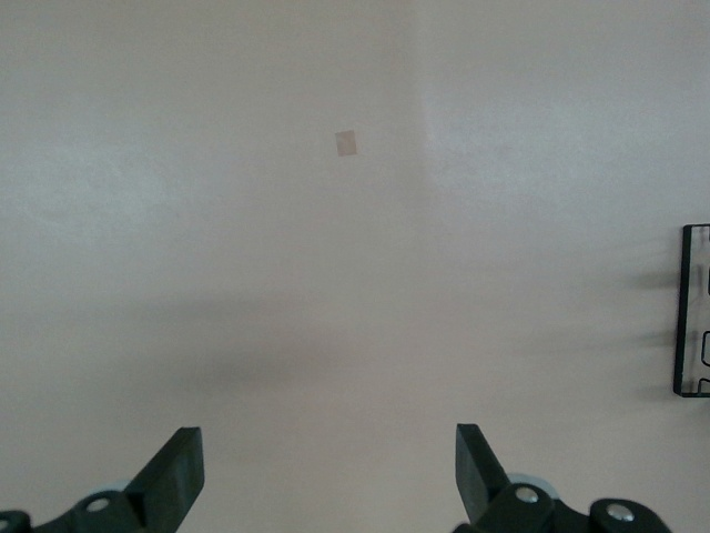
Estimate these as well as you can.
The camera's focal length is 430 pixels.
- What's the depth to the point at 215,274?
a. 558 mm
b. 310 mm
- a.
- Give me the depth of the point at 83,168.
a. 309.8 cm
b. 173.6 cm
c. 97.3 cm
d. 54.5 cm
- d.
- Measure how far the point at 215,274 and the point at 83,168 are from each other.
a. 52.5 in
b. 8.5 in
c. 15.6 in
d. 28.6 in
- b.
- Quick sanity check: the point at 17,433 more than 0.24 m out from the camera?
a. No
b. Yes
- b.
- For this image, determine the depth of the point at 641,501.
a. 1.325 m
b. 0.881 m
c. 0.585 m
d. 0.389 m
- c.
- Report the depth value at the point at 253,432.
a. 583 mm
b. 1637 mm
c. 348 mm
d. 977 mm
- a.
